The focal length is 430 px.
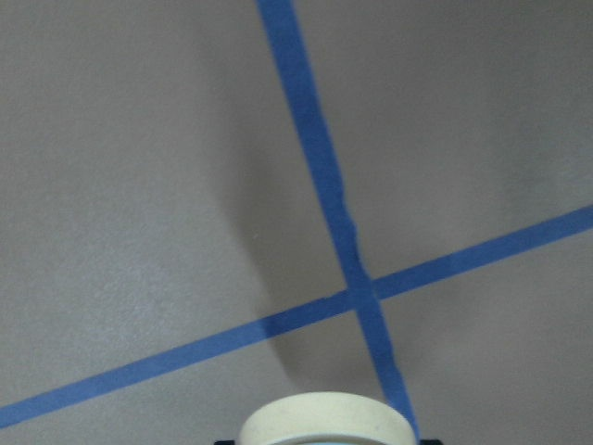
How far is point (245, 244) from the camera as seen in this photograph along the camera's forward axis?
17.9 cm

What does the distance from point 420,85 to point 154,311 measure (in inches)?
5.67

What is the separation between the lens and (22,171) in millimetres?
166

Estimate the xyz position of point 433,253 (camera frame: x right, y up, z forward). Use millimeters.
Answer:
(58, -12, 182)

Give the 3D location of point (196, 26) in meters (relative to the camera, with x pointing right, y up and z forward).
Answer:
(-0.035, 0.070, 0.153)

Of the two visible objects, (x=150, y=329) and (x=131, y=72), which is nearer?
(x=131, y=72)

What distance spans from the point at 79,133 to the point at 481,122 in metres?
0.154

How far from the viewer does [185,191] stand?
0.563 ft

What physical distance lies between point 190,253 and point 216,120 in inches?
2.21

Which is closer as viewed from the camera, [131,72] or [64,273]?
[131,72]

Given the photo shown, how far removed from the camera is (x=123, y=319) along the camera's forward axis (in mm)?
190

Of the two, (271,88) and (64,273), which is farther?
(64,273)

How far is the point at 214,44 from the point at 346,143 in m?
0.060

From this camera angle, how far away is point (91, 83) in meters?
0.157

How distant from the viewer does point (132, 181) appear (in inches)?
6.67

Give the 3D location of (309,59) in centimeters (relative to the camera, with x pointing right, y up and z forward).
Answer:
(0.5, 6.0, 15.7)

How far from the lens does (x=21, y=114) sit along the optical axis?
0.159 m

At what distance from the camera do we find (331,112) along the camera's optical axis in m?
0.163

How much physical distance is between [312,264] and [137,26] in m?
0.112

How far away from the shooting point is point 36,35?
151 mm

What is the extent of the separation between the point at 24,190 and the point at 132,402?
0.107 metres
